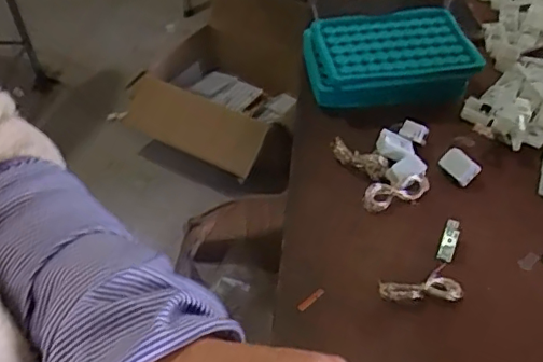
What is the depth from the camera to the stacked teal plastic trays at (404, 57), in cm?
53.7
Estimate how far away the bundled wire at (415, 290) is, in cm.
39.4
